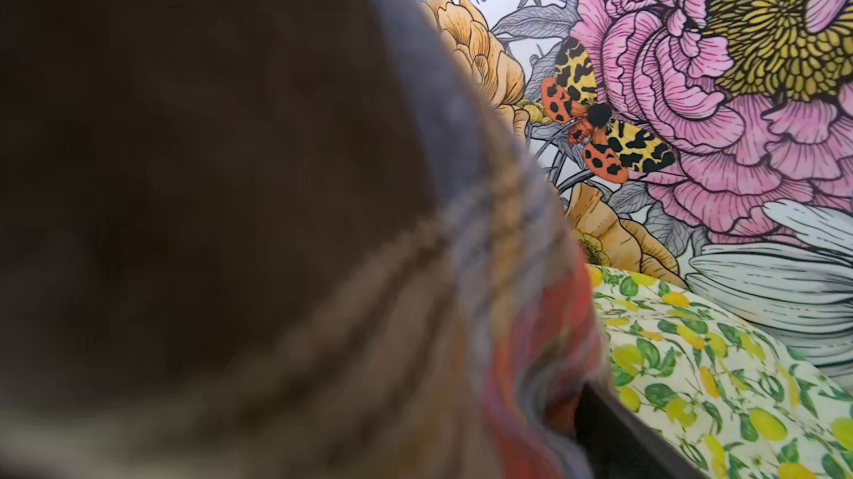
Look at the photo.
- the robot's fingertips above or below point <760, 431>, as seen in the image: above
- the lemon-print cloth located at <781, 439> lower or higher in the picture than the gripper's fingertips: lower
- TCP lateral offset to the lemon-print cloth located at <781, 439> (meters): 0.306 right
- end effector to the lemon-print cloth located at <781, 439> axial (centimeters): 11.2
